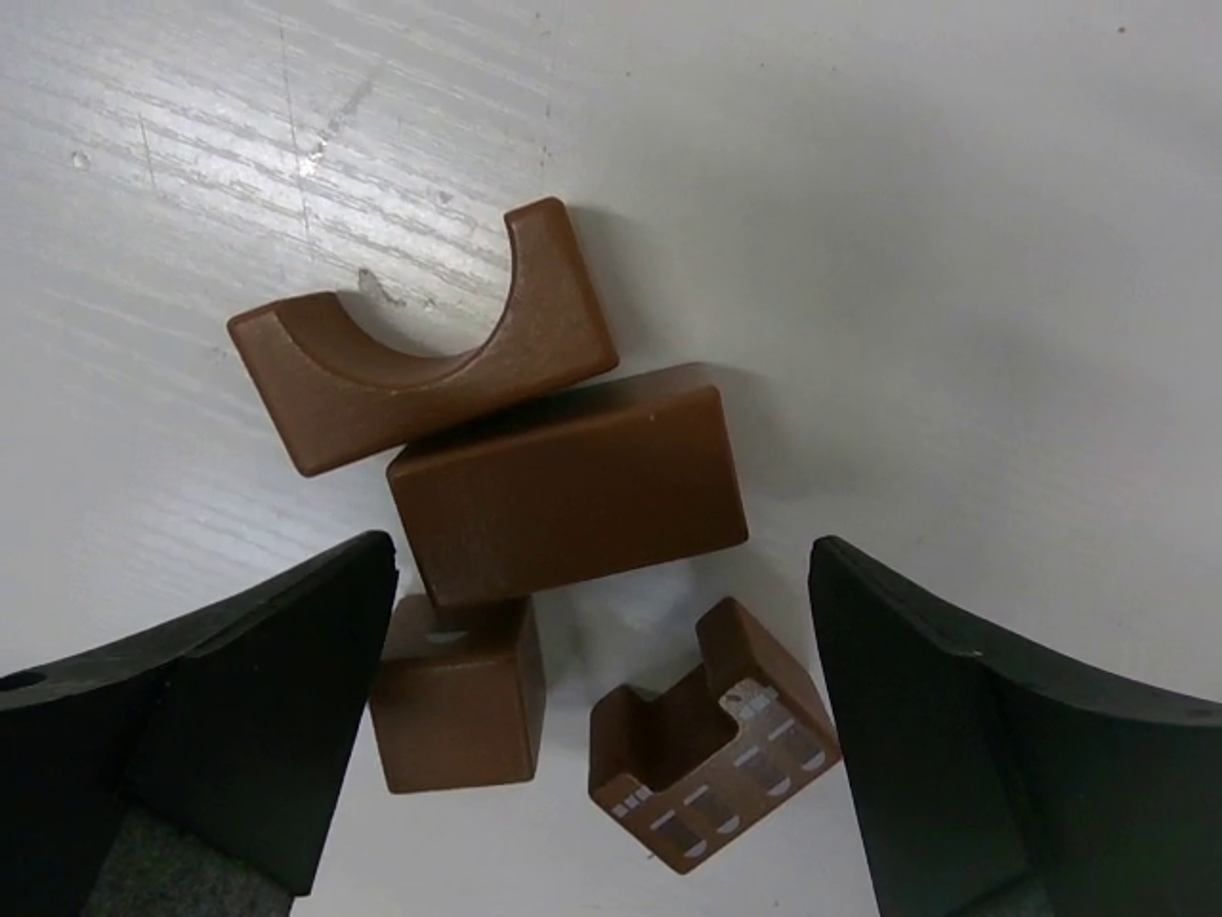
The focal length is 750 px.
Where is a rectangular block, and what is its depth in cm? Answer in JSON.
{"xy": [569, 488], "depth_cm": 13.0}
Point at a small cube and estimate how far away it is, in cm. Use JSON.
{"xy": [459, 692], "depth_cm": 14.1}
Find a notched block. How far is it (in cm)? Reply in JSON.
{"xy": [713, 759], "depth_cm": 14.7}
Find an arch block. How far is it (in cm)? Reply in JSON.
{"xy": [442, 398], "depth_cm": 12.7}
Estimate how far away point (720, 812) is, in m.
0.15
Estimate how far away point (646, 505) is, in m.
0.13
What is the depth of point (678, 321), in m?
0.15
